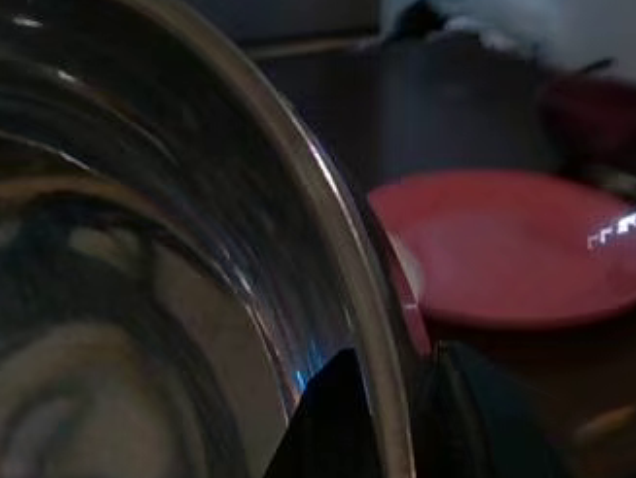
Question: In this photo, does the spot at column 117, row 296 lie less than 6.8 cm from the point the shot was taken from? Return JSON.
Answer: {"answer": false}

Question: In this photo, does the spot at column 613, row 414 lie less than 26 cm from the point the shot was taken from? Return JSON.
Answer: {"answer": false}

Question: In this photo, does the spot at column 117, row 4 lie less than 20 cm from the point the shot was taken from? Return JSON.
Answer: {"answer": true}

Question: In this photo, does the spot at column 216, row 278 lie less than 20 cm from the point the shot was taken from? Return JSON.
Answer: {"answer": true}

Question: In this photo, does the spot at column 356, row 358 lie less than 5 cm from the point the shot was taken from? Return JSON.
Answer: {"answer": false}

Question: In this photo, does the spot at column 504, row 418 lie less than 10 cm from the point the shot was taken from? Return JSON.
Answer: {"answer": true}

